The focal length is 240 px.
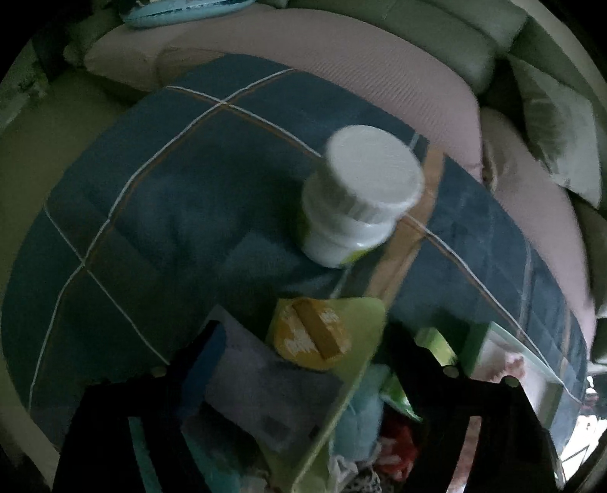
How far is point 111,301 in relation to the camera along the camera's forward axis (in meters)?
0.14

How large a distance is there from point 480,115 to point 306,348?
80.0 centimetres

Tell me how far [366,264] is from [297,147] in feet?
0.41

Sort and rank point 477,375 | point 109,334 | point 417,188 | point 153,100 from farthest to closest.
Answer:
point 153,100, point 477,375, point 109,334, point 417,188

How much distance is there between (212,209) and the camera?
0.586ft

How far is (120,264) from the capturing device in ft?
0.49

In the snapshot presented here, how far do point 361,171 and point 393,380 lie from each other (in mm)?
139

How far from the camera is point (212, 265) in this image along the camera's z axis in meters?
0.17

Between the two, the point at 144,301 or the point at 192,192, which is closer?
the point at 144,301

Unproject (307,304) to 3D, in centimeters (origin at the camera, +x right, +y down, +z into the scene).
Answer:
(0.2, 3.9, 15.4)

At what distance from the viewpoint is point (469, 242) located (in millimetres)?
209

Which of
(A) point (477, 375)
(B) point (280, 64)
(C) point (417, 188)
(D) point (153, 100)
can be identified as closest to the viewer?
(C) point (417, 188)

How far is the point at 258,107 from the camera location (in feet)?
0.73

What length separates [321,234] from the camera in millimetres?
134

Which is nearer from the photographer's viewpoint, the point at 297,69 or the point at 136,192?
the point at 136,192

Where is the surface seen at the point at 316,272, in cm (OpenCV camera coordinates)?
(1.0, 2.0, 17.9)

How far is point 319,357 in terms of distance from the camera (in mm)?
131

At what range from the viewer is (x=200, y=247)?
0.17m

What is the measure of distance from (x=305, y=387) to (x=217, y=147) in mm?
209

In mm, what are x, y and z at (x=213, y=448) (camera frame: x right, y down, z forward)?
(-64, 141, 111)

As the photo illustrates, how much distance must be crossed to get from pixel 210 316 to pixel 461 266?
0.753ft

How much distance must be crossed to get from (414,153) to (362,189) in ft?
0.66
